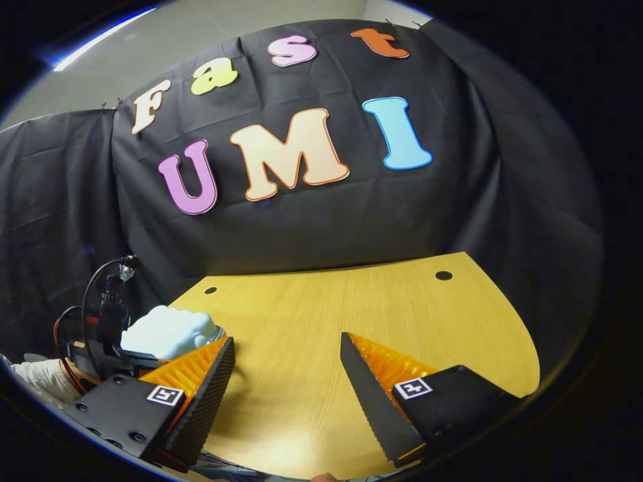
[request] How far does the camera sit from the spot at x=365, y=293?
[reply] approx. 62.2 centimetres
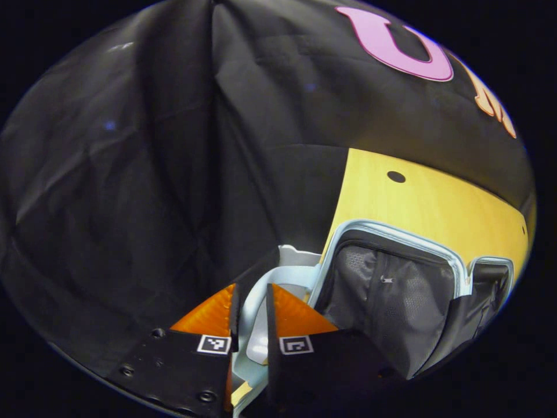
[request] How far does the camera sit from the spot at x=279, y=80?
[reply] approx. 41.7 centimetres
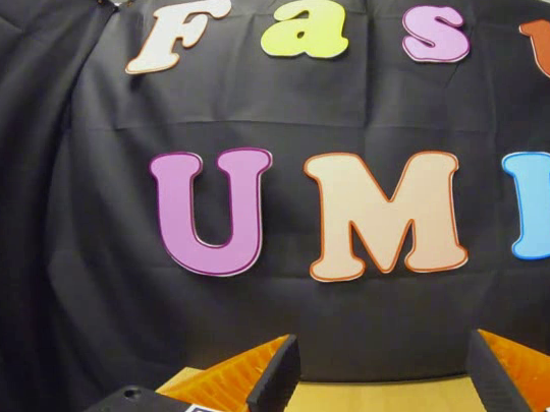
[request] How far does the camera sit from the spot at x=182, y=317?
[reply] approx. 76.1 centimetres
